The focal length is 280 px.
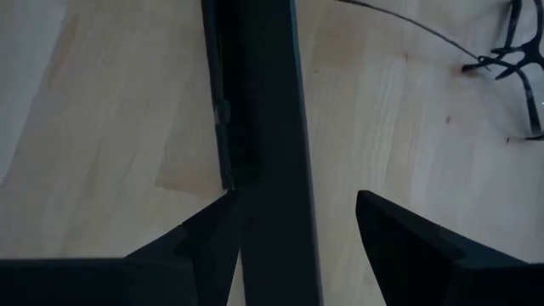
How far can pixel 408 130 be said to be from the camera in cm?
23.8

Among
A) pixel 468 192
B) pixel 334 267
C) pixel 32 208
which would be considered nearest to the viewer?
pixel 32 208

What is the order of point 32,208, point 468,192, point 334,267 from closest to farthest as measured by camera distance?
point 32,208 < point 334,267 < point 468,192

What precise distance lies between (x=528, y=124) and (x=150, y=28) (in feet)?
1.155

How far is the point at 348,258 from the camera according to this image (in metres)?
0.217

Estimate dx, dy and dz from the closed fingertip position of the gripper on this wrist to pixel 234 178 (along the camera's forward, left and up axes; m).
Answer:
(0.086, 0.040, 0.001)

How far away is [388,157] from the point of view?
231 mm

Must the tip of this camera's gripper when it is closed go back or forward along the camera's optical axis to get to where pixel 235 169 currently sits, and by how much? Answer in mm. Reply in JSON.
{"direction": "forward", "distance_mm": 85}

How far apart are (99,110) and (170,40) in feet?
0.228

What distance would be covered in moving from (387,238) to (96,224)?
0.181m

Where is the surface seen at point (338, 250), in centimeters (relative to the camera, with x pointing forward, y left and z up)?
(21.6, -5.0, -7.5)

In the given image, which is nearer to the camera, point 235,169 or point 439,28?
point 235,169

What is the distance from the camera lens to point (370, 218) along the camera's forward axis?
0.091 meters

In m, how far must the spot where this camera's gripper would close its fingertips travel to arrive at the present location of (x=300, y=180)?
0.063

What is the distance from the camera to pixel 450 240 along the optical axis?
0.065 meters

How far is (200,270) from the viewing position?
0.203 feet

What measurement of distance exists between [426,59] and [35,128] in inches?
12.12

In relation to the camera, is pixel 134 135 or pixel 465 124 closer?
pixel 134 135

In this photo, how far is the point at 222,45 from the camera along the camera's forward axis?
199 millimetres

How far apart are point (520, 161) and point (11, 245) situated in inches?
16.26

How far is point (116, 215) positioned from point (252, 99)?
12.0cm

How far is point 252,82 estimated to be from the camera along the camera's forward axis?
18.8 cm

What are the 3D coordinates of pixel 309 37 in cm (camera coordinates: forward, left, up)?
(22.3, -2.8, 9.5)

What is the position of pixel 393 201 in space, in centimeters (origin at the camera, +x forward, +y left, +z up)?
(23.0, -9.8, -3.9)

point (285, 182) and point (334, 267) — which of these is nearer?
point (285, 182)

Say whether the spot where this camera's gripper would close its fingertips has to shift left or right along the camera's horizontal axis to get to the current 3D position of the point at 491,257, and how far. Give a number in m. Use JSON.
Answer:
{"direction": "right", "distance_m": 0.036}

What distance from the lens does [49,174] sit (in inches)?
6.89
